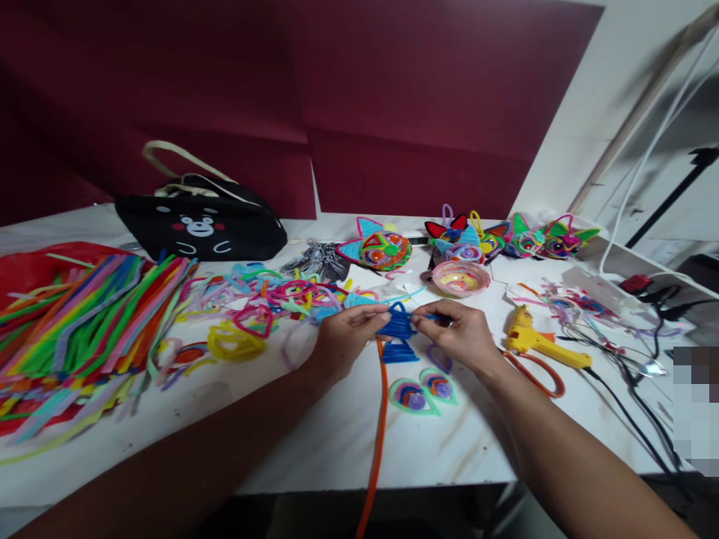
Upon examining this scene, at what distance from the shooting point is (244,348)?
0.355m

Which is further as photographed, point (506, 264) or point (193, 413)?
point (506, 264)

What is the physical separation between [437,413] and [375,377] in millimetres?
91

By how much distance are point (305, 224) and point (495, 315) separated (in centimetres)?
55.6

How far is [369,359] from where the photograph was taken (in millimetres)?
328

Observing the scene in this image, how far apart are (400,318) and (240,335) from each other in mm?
223

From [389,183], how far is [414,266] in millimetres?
283

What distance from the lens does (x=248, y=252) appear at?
58.3 cm

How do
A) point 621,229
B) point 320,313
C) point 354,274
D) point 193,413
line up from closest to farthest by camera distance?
point 193,413 < point 320,313 < point 354,274 < point 621,229

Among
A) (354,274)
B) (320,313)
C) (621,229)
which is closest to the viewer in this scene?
(320,313)

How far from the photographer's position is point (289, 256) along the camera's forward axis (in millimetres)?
607

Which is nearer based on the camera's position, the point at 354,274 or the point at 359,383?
the point at 359,383

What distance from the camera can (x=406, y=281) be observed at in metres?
0.457

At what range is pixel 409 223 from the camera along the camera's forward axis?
601 mm

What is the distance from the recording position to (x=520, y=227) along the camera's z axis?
516 millimetres

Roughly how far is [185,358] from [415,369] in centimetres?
29.3

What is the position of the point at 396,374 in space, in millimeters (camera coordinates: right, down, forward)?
(49, 181, 298)

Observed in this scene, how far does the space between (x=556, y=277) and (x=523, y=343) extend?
0.918ft

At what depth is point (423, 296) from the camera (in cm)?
43.2

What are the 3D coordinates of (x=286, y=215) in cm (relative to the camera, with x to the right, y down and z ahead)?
(-16.9, -17.4, 62.6)

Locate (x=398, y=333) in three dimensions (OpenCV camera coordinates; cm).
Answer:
(5.2, 10.9, 29.7)

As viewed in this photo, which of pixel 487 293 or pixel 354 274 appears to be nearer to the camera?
pixel 487 293

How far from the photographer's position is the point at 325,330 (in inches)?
10.98
